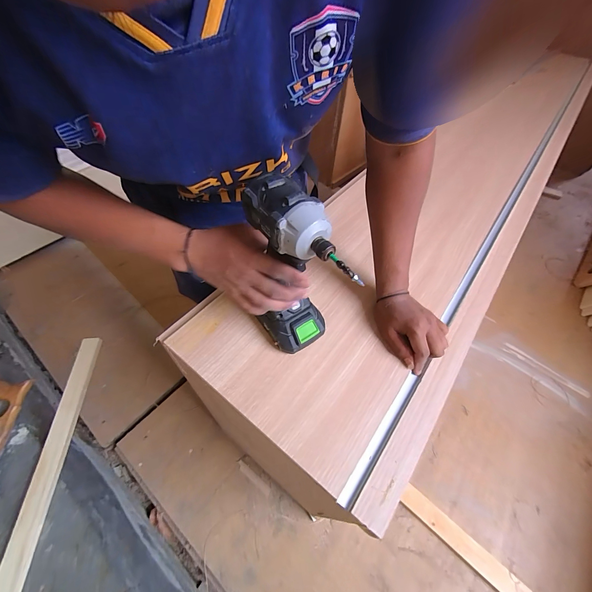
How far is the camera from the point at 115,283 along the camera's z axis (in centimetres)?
133.6

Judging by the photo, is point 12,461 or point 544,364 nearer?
point 12,461

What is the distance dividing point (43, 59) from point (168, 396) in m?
1.05

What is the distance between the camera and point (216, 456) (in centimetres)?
95.0

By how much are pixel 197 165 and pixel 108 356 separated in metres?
1.11

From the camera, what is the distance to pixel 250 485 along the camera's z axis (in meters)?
0.90

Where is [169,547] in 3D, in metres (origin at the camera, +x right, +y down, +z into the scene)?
(-0.362, 0.721, 0.832)

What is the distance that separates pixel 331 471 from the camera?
14.02 inches

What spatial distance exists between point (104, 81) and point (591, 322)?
190.6 centimetres

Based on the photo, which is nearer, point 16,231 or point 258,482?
point 258,482

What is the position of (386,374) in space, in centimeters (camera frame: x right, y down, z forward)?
(13.6, 11.7, 43.6)

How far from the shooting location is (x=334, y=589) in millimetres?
773

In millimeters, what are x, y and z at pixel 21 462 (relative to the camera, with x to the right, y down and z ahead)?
(-603, 364, 636)

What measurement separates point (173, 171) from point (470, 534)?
1.17 m

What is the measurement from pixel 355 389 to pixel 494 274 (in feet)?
1.28

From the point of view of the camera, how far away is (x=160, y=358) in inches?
43.96

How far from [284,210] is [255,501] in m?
0.93

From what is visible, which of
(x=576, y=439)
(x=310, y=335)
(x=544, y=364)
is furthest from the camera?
(x=544, y=364)

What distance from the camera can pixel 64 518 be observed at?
0.58m

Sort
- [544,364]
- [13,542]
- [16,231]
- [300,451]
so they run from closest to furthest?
1. [300,451]
2. [13,542]
3. [544,364]
4. [16,231]

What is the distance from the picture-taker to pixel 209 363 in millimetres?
432

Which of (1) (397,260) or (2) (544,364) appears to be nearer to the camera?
(1) (397,260)

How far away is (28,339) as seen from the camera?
1.14m
